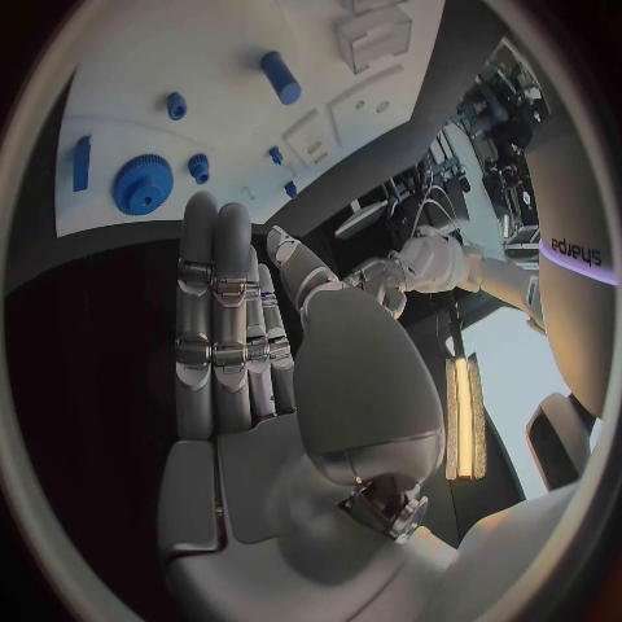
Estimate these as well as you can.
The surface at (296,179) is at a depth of 30.4cm.
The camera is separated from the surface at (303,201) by 43.8cm.
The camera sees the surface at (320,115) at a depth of 16.8cm.
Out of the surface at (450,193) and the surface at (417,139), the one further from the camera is the surface at (450,193).
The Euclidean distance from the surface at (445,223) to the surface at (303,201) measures 139.4cm.
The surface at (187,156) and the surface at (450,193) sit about 171.6cm from each other.
